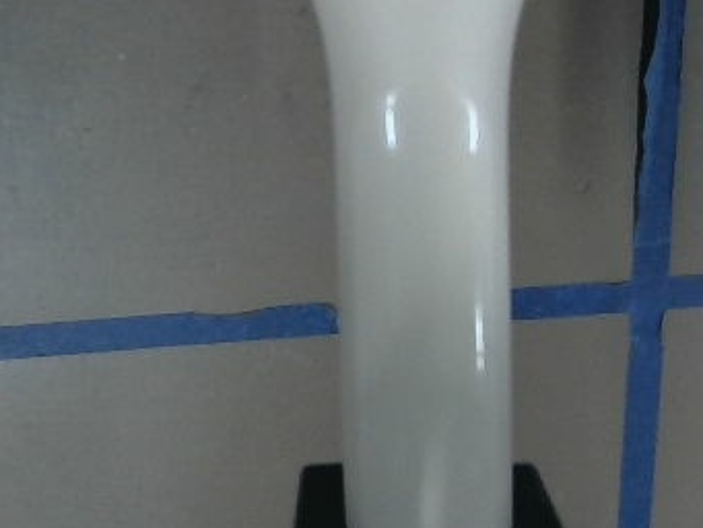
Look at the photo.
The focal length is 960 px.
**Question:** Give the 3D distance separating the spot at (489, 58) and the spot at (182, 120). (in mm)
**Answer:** approximately 125 millimetres

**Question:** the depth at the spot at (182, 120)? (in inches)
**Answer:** approximately 9.2 inches

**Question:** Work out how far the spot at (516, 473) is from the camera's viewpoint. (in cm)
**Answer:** approximately 15.8 centimetres

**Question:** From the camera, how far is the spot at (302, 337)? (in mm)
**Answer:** approximately 262 millimetres

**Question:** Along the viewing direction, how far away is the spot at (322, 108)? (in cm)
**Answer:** approximately 23.4 centimetres

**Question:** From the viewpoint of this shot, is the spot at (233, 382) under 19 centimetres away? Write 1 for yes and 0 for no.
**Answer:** 0

